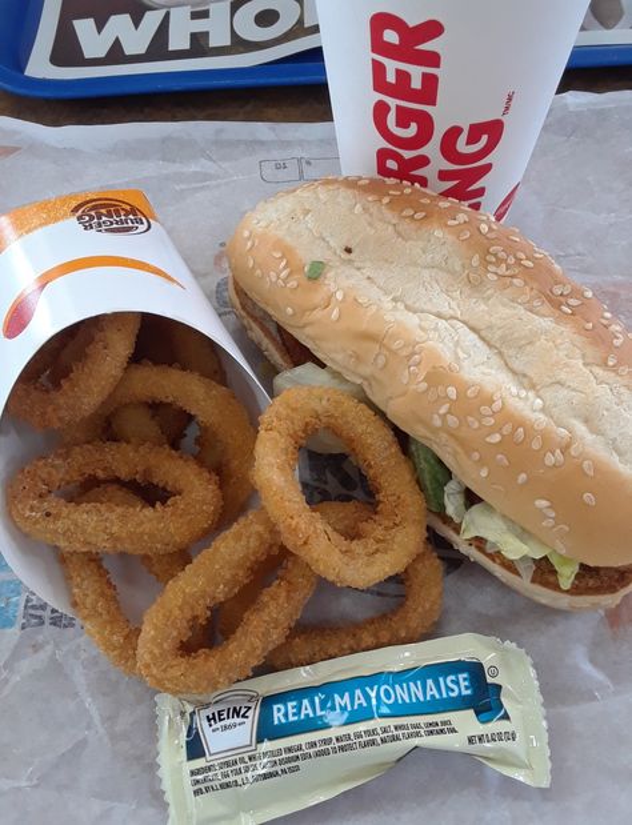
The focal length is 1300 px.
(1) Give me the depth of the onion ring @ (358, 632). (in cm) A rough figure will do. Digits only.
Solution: 31
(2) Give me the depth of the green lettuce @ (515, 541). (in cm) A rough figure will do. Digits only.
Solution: 30
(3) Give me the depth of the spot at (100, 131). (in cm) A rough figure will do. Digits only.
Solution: 40
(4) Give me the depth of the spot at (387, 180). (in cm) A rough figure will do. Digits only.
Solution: 33
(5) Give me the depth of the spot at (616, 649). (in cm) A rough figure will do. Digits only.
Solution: 31
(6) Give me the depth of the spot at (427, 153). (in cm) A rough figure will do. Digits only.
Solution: 32
